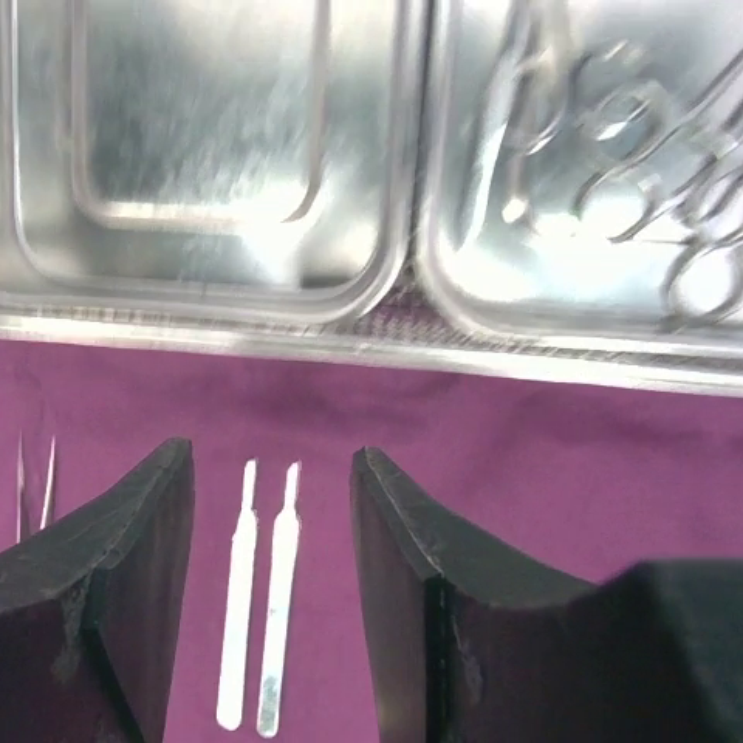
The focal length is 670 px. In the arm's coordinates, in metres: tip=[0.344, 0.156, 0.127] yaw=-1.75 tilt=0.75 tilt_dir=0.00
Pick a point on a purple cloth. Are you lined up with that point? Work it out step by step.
Purple cloth: at (607, 475)
Going straight down, the gripper lands at: (322, 386)
Gap right in the image ≈ 0.108 m
Gap up in the image ≈ -0.032 m
Image right, in the arm's axes = (cos(yaw), sin(yaw)) = (cos(-1.75), sin(-1.75)) = (-0.178, -0.984)
Image up, in the arm's axes = (-sin(yaw), cos(yaw)) = (0.984, -0.178)
Move = gap right * image right + gap up * image up = 0.108 * (-0.178, -0.984) + (-0.032) * (0.984, -0.178) = (-0.051, -0.101) m
Goal = tip + move = (0.344, 0.156) + (-0.051, -0.101) = (0.293, 0.055) m
Length of the move = sqrt((-0.051)^2 + (-0.101)^2) = 0.113 m
Lined up (within 0.02 m)? 0.113 >= 0.02, so no
